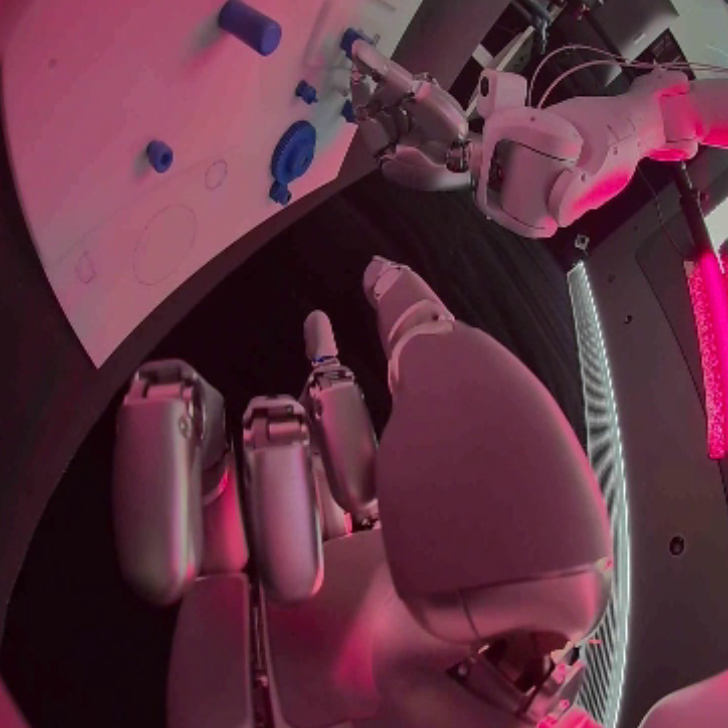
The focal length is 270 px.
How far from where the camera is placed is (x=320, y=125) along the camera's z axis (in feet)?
0.890

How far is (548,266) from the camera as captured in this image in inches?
80.33

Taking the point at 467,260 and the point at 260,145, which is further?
the point at 467,260

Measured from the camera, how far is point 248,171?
0.733ft

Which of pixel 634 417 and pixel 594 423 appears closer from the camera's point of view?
pixel 634 417

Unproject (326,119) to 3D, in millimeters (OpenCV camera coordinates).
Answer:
(-50, -230, 272)

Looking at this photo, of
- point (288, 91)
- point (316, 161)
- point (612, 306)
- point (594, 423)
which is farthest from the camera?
point (612, 306)

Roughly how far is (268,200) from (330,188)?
0.189 meters

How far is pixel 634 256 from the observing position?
1.554 meters

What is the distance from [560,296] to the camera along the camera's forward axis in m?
1.919

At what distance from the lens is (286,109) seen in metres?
0.205

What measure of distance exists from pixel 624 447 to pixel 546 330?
758 millimetres

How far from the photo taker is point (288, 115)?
0.214 m

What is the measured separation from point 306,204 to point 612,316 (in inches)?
89.64

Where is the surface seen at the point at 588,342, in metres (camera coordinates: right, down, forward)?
(1.706, -0.139, 1.619)

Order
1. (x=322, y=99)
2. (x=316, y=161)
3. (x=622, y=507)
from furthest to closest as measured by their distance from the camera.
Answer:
(x=622, y=507), (x=316, y=161), (x=322, y=99)

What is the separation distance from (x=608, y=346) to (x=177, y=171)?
2232mm

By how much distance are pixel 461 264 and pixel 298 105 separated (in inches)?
44.16

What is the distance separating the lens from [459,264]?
118.0 centimetres

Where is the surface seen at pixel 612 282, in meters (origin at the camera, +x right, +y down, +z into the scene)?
(2.142, -0.592, 1.687)

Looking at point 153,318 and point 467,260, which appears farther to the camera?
point 467,260

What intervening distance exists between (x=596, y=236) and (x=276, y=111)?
329.9 centimetres

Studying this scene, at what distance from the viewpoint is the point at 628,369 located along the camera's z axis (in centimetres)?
117.5
